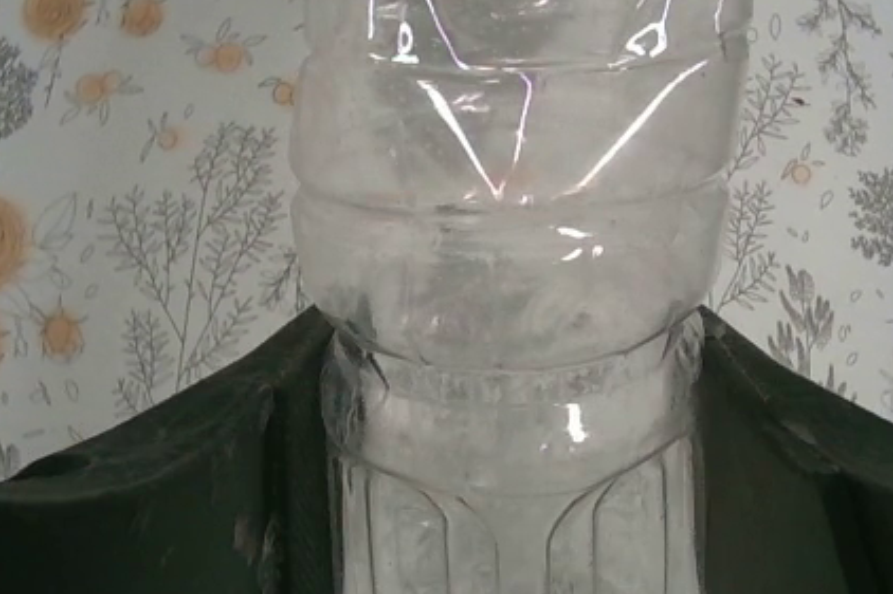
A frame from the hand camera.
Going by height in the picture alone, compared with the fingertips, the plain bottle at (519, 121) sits higher.
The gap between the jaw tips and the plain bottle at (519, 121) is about 2.2 inches.
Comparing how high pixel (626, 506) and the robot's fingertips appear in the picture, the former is lower.
